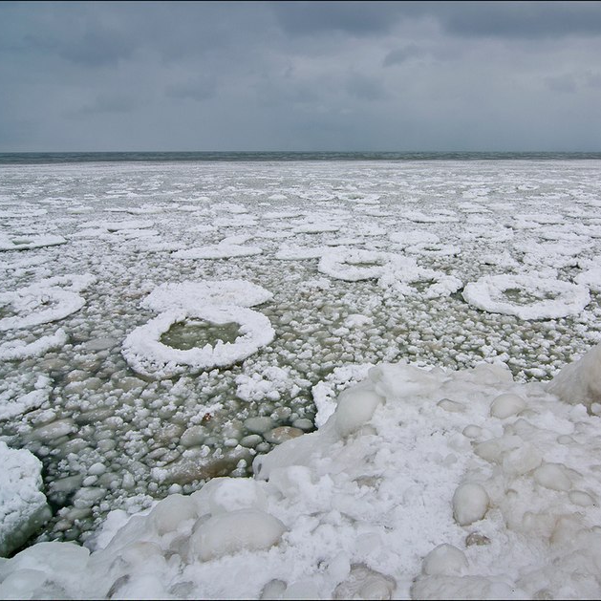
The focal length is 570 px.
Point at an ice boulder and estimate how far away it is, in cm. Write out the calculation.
Location: (235, 533)
Edges: (190, 542), (285, 525)
Span in pixels = √((285 − 190)² + (542 − 525)²) = 97 px
Actual span ≈ 27.3 cm
Depth = focal length × actual span ÷ span in pixels = 570 × 27.3 ÷ 97 = 160.4 cm
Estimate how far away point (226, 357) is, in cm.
344.7
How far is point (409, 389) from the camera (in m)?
2.37
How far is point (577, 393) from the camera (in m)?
2.21
